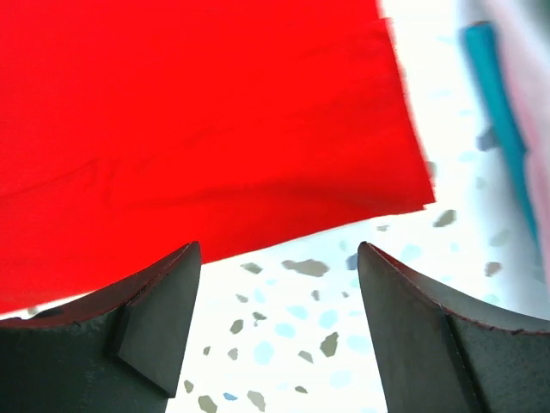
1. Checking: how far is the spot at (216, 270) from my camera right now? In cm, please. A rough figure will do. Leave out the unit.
24
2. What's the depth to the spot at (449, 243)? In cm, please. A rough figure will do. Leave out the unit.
21
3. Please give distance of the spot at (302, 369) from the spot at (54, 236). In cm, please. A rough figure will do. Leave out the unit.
21
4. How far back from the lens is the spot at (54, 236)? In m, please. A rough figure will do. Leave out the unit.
0.24
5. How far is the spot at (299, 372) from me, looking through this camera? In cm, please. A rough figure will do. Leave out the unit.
25
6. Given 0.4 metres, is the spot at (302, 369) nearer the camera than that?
yes
